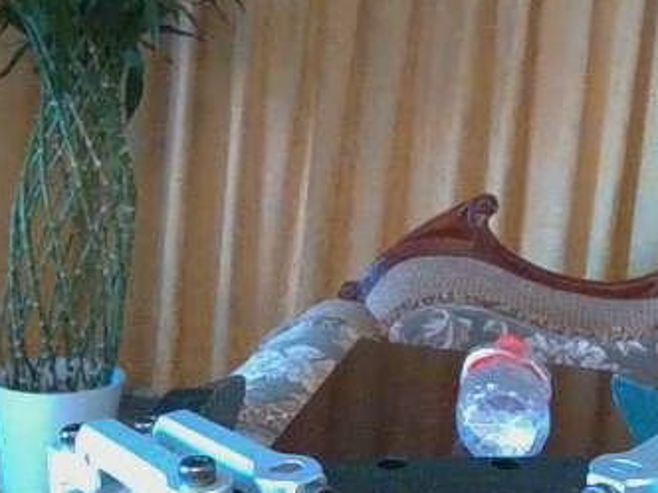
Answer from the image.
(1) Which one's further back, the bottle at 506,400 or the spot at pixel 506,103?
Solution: spot at pixel 506,103
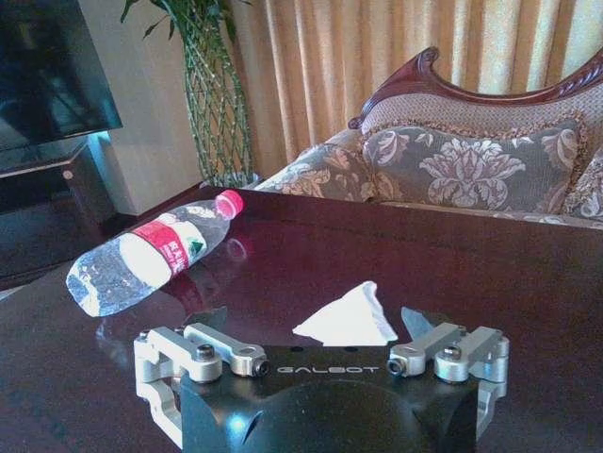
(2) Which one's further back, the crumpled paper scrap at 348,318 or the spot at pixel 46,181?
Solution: spot at pixel 46,181
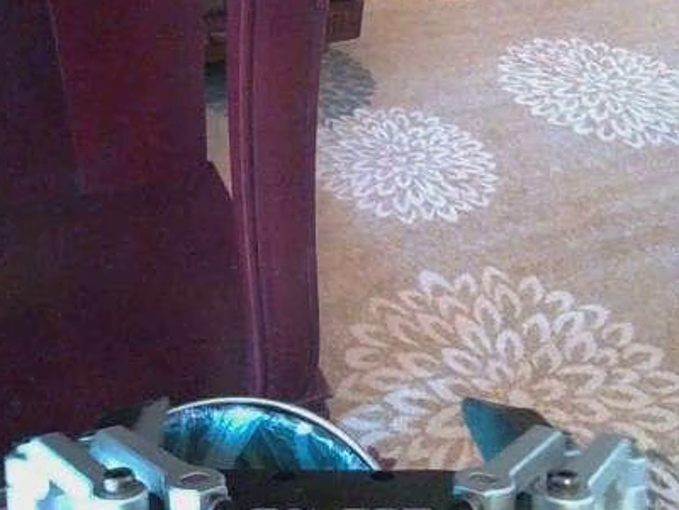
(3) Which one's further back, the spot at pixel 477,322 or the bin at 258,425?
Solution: spot at pixel 477,322
